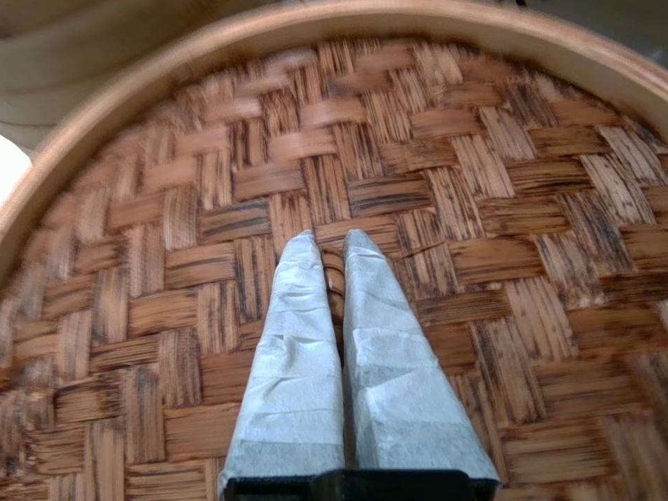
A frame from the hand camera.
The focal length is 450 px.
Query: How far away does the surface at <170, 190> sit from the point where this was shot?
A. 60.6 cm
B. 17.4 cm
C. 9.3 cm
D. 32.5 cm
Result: B.
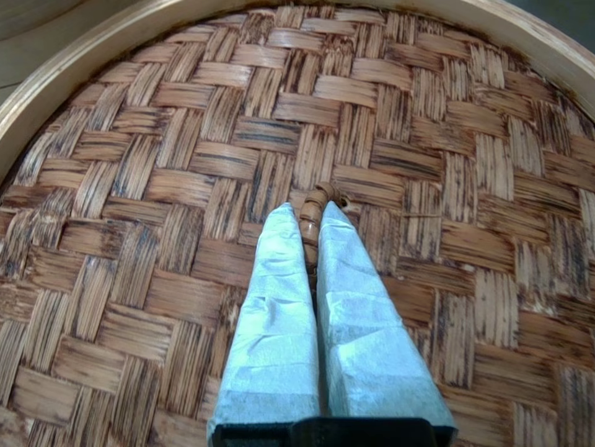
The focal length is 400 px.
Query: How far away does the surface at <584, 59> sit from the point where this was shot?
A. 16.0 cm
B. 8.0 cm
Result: A.
